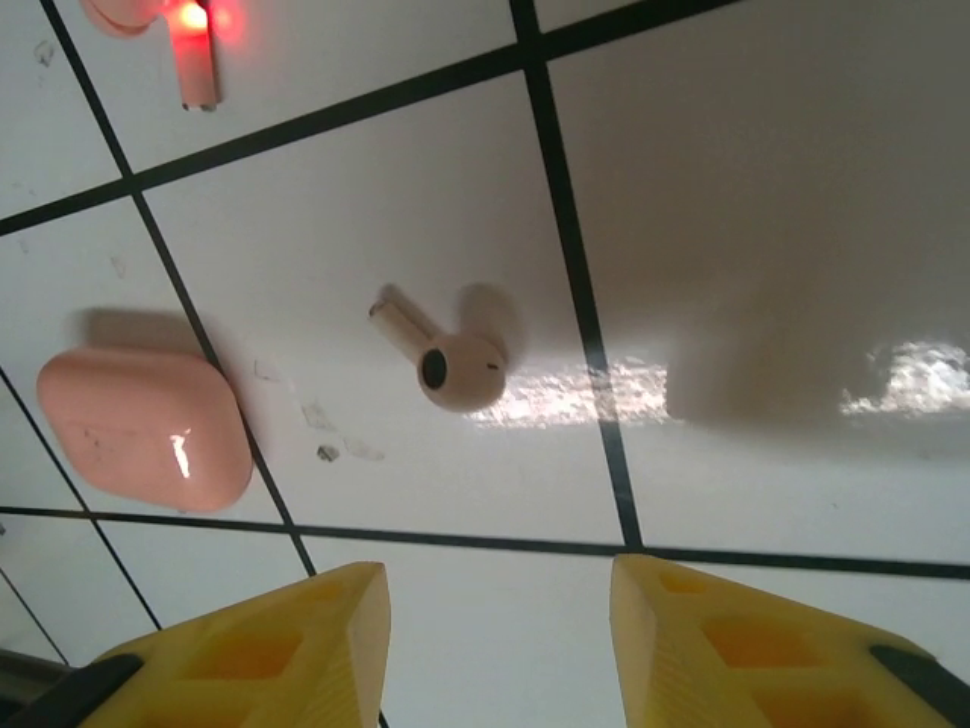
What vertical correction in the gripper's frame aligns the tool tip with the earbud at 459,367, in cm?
2.3 up
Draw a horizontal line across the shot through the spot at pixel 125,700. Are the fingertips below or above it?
above
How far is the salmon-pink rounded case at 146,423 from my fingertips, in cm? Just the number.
10.0
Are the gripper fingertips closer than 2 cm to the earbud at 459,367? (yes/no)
no
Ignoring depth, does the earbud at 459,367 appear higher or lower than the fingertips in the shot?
higher
